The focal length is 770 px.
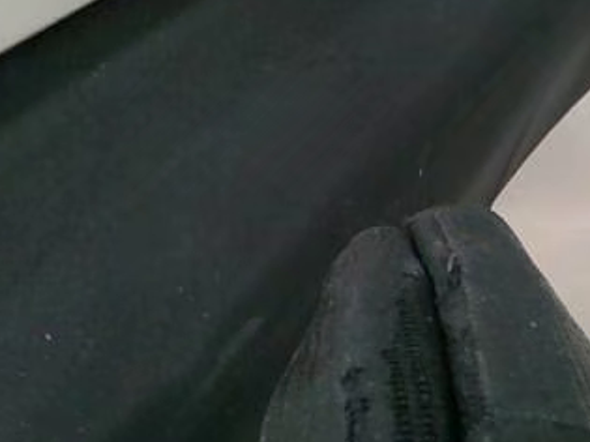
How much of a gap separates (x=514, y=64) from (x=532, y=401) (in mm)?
211

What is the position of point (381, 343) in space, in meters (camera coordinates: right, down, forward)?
(0.008, 0.011, 0.069)

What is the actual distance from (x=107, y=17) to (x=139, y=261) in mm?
82

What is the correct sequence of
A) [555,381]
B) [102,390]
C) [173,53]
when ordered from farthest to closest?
1. [173,53]
2. [102,390]
3. [555,381]

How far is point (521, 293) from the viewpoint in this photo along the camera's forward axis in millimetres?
72

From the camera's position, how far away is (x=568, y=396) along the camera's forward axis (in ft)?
0.20

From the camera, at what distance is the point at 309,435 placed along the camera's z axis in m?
0.07

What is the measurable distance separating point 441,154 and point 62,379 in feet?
0.41

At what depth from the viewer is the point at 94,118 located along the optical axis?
209 mm

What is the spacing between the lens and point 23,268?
0.19 meters

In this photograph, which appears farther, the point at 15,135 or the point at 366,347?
the point at 15,135

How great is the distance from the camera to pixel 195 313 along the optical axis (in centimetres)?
18.5

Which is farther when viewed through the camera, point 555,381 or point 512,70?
point 512,70

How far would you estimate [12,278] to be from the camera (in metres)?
0.18

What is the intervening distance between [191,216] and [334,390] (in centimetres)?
13.6

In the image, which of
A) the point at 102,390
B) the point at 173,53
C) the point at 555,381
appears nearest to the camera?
the point at 555,381

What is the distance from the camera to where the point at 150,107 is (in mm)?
213

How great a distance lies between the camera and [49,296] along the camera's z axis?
18.3cm

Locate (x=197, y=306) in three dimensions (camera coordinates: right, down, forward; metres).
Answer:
(-0.023, 0.020, 0.186)

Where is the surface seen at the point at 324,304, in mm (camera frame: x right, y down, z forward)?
(3, 9, 85)

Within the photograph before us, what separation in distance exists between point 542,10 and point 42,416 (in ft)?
0.69

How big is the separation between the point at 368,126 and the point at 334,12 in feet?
0.15

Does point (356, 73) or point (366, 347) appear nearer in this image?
point (366, 347)
